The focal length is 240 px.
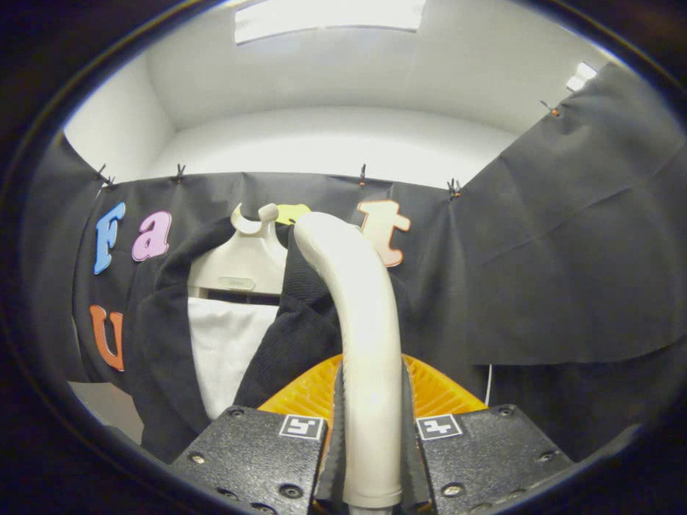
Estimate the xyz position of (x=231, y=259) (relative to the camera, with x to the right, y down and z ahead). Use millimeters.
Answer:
(-131, 2, 251)

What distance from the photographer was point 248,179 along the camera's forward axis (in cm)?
78.6

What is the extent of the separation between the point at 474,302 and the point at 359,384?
662 millimetres

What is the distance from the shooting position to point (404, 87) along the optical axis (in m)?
0.97

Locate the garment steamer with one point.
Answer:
(359, 309)

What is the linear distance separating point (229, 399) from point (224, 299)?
0.405 feet

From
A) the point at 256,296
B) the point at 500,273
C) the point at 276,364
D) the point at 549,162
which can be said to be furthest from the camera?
the point at 500,273

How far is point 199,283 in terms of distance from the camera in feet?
0.75

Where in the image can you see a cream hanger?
(242, 265)

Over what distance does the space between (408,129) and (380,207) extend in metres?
0.73

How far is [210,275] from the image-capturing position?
237 mm

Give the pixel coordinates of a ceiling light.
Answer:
[329,14]

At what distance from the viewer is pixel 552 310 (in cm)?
34.7

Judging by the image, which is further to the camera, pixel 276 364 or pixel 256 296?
pixel 256 296

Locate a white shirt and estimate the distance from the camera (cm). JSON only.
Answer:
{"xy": [224, 346], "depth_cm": 19.1}

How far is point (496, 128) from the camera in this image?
110.4cm

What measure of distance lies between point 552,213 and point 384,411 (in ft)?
1.87

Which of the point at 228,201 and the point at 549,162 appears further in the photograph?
the point at 228,201

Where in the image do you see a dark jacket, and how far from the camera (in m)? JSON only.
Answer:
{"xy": [289, 332], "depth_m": 0.191}

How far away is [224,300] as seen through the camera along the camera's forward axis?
9.07 inches

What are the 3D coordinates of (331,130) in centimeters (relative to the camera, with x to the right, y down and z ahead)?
(-8.9, -76.7, 107.3)

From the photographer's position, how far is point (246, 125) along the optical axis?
113.5 centimetres
